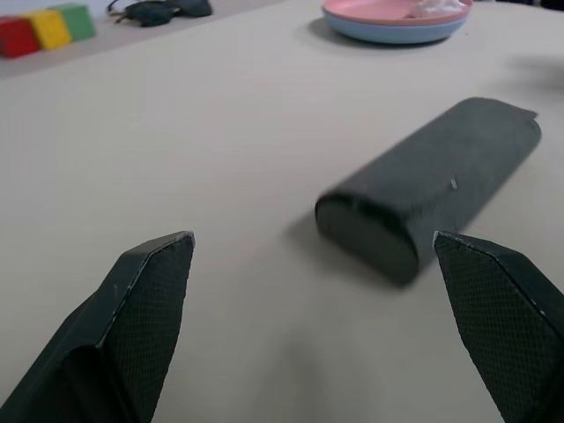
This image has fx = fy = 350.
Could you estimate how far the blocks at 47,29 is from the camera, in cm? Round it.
approx. 46 centimeters
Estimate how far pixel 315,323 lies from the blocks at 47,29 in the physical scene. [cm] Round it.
approx. 54 centimeters
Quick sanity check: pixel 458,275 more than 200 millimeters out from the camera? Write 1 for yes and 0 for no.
0
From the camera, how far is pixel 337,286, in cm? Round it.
approx. 16 centimeters
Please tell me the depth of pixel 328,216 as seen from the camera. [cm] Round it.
approx. 17 centimeters
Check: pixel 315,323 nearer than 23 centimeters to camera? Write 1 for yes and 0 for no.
1
